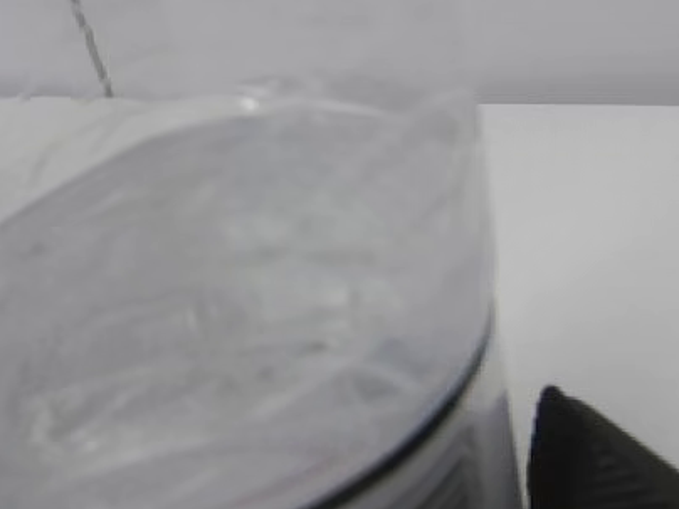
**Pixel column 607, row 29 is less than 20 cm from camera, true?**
nope

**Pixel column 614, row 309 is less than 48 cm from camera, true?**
yep

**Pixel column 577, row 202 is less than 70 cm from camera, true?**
yep

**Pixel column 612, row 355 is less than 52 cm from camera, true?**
yep

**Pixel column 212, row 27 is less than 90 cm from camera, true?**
yep

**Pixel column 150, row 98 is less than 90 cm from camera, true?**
yep

